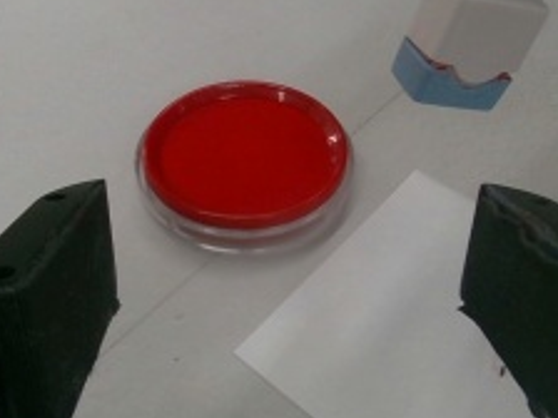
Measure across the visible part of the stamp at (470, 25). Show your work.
Physical span ≈ 2.7 cm
Edge pixels: (421, 2), (527, 53)
Apparent span = √((527 − 421)² + (53 − 2)²) = 118 px
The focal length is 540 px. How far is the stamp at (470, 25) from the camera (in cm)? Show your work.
Distance from the camera = focal length × physical span / apparent span = 540 × 2.7 / 118 = 12.4 cm
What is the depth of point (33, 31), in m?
0.27
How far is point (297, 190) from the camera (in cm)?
19.0
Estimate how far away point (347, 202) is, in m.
0.20
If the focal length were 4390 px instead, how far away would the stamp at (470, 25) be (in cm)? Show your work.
Distance from the camera = focal length × physical span / apparent span = 4390 × 2.7 / 118 = 100.4 cm
